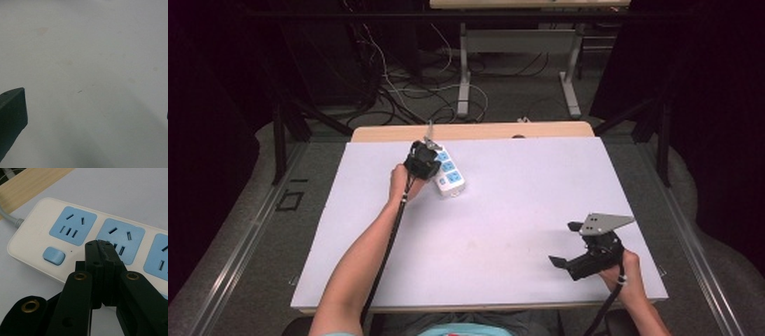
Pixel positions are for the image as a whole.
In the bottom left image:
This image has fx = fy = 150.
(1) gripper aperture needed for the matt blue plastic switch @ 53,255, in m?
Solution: 0.01 m
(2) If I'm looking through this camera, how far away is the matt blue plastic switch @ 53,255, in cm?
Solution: 12 cm
